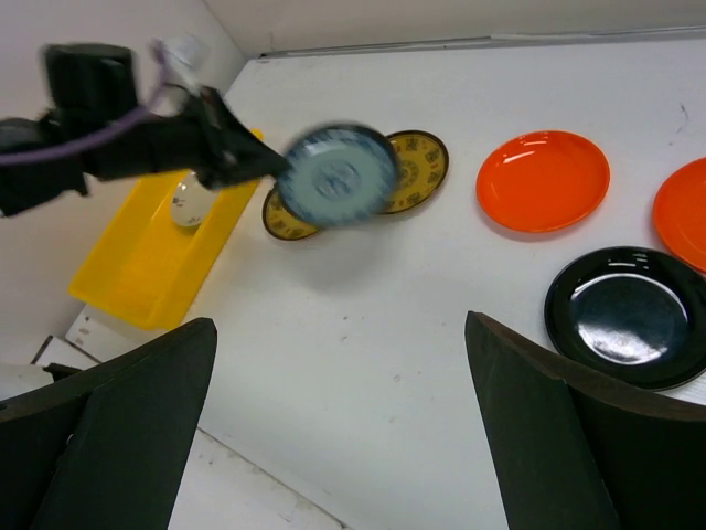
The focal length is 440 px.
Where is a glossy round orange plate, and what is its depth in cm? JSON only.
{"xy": [541, 182], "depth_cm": 53.7}
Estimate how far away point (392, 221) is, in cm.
60.6
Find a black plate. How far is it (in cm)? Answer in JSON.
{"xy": [626, 308], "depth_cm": 43.3}
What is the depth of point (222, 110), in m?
0.469
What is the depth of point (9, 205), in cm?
36.1
